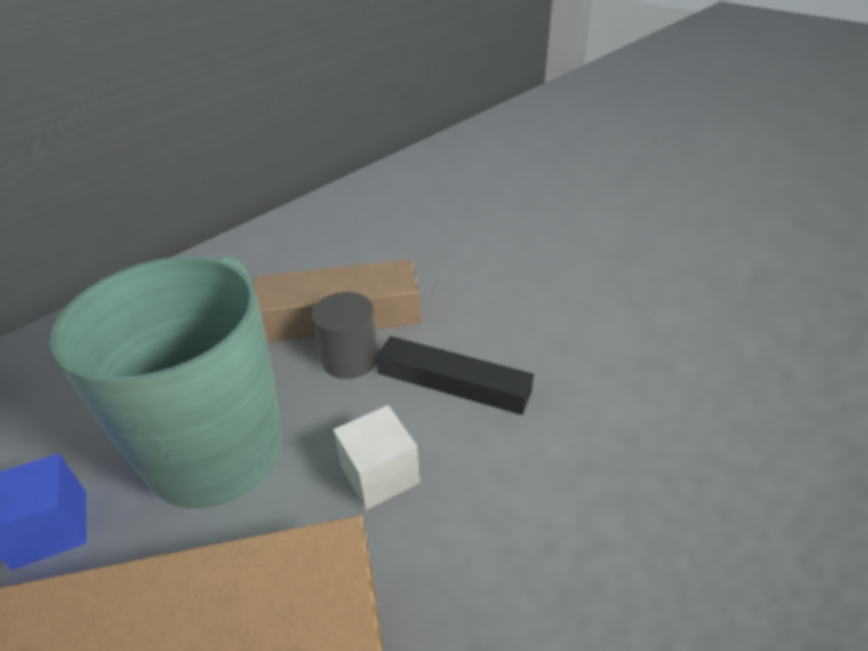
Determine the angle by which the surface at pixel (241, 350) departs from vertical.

1 degree

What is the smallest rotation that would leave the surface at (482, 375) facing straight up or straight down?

1 degree

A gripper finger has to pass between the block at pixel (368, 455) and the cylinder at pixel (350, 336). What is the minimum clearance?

0.054 m

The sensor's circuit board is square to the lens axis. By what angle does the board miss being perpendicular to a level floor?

41 degrees

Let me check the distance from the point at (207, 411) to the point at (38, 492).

0.091 m

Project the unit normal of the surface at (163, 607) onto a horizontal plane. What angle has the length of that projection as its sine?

0 degrees

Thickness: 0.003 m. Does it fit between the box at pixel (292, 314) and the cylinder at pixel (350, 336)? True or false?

true

